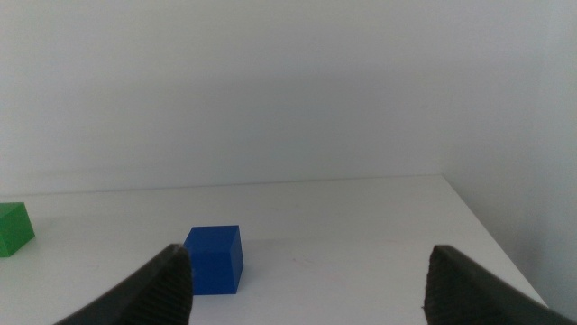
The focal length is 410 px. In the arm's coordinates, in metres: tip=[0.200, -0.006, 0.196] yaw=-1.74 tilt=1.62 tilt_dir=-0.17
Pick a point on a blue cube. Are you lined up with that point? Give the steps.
Blue cube: pixel (215, 258)
Where the gripper would land if lowered straight down: below the picture
Offset right in the picture: about -0.088 m
Offset up in the picture: about 0.244 m
Picture right, in the arm's axes = (cos(yaw), sin(yaw)) = (cos(-1.74), sin(-1.74)) = (-0.168, -0.986)
Picture up, in the arm's axes = (-sin(yaw), cos(yaw)) = (0.986, -0.168)
Move = offset right * picture right + offset up * picture up = -0.088 * (-0.168, -0.986) + 0.244 * (0.986, -0.168) = (0.255, 0.046) m
New position = tip + move = (0.200, -0.006) + (0.255, 0.046) = (0.455, 0.040) m
Length of the move = sqrt(0.255^2 + 0.046^2) = 0.259 m
Lined up (within 0.02 m)? 0.259 >= 0.02, so no
